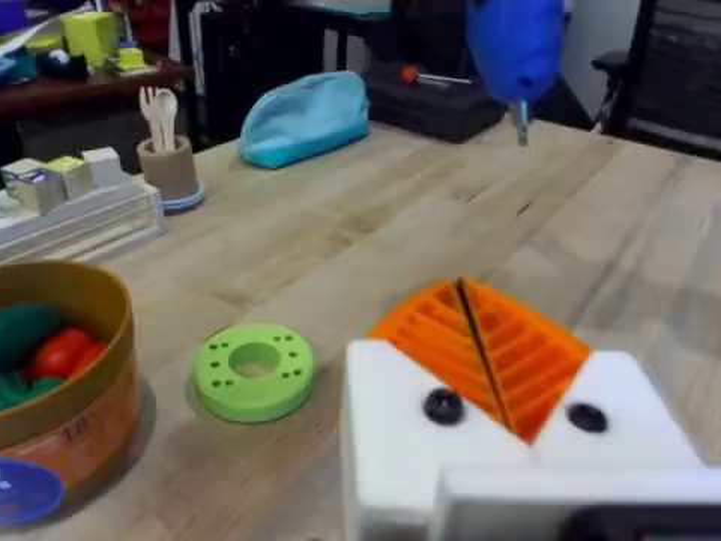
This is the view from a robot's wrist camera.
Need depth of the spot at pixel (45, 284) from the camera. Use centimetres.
About 35.0 cm from the camera.
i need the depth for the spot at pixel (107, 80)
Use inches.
The spot at pixel (107, 80) sits about 54.7 in away.
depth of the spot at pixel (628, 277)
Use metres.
Close to 0.557 m.
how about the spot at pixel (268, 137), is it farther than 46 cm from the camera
yes
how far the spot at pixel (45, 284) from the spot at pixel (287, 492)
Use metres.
Approximately 0.208 m.
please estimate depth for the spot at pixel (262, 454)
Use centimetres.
34.9 cm from the camera.
